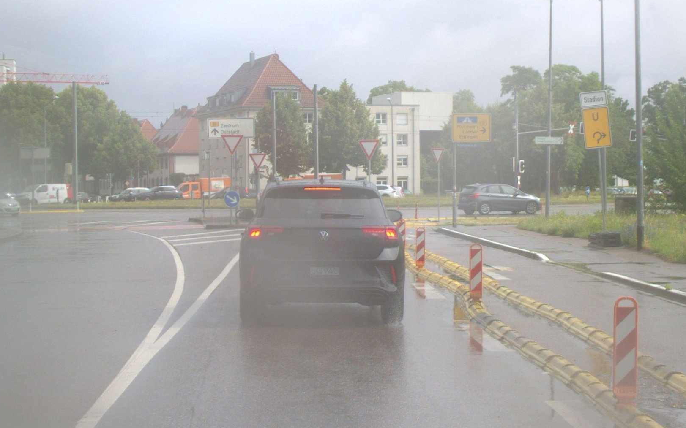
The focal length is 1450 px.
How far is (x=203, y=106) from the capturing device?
182 ft

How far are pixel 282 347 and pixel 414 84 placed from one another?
1688 inches

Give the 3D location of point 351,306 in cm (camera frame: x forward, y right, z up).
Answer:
(1482, 9, -94)

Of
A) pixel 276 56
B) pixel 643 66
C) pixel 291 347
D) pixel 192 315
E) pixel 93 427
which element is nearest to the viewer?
pixel 93 427

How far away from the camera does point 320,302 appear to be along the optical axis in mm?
14753

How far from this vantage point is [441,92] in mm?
55970

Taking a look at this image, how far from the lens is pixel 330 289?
14.5 m

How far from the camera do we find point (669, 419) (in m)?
9.25

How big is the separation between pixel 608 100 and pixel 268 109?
25192 millimetres

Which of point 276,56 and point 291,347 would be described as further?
point 276,56

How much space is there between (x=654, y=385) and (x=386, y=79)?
155ft

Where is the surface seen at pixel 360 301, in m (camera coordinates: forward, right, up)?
(14.76, 0.18, -0.89)

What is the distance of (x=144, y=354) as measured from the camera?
13212mm

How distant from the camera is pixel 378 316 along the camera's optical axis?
1459 centimetres

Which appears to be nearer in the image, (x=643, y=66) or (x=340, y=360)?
(x=340, y=360)

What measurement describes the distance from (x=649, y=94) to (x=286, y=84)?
27.0 metres

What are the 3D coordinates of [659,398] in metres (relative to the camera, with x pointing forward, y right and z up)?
(9.24, 2.01, -1.17)

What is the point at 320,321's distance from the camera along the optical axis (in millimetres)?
14631

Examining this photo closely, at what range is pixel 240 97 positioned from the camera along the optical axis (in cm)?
5594

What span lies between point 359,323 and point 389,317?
31 centimetres

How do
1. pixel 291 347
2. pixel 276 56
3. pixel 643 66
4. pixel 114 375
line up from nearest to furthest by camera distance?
1. pixel 114 375
2. pixel 291 347
3. pixel 643 66
4. pixel 276 56

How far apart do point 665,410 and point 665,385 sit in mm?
277
